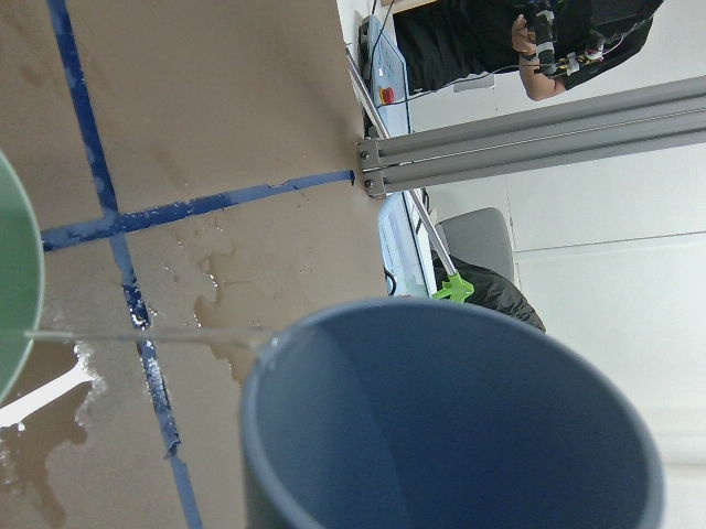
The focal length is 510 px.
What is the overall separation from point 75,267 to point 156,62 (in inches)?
5.42

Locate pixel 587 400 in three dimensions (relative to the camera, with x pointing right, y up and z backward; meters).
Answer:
(0.060, -0.035, -0.131)

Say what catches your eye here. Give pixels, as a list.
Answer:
- thin water stream (143, 333)

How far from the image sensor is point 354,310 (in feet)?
0.475

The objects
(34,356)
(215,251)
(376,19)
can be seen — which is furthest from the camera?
(376,19)

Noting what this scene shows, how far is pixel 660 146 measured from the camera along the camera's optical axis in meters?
0.493

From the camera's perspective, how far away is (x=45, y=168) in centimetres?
22.8

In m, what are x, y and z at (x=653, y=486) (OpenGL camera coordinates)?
(0.066, -0.050, -0.112)

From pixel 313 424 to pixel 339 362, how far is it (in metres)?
0.019

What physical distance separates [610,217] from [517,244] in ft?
1.381

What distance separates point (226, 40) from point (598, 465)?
362 mm

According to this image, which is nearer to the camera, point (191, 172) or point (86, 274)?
point (86, 274)

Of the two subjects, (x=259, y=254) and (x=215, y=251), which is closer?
(x=215, y=251)

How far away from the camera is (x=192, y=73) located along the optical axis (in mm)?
332

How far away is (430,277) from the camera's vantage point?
1184 millimetres

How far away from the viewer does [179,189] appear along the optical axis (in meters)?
0.308

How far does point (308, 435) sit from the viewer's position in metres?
0.144

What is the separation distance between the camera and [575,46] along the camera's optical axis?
1187 millimetres
